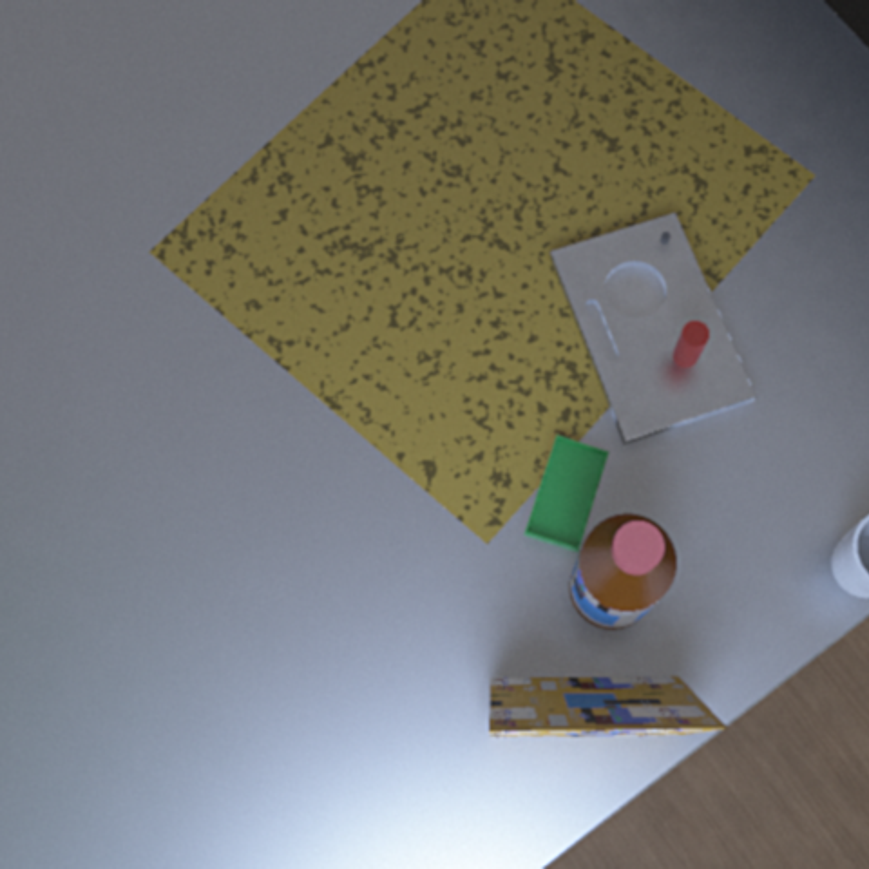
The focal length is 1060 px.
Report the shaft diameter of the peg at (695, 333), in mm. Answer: 21 mm.
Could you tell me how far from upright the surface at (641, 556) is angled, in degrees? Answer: 90 degrees.
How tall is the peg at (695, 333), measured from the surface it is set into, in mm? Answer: 44 mm.
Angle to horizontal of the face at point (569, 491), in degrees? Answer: 0 degrees.
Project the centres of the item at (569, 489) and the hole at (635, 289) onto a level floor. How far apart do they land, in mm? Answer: 173 mm.
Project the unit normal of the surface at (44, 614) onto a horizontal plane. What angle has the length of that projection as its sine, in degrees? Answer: 0 degrees.
